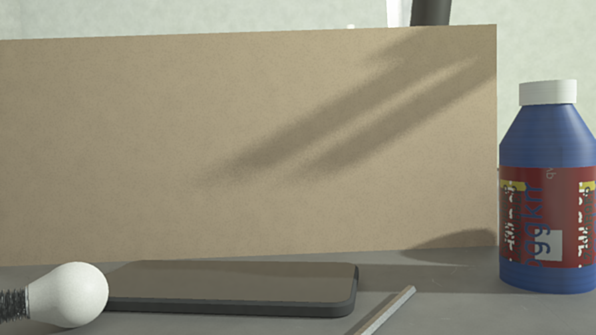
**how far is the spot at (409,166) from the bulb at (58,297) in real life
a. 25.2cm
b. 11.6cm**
a

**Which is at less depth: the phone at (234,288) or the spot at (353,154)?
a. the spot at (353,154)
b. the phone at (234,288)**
b

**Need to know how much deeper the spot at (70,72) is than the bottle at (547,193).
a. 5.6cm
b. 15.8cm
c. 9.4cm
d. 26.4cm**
c

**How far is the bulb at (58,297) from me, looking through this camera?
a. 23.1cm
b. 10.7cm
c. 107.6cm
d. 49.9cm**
a

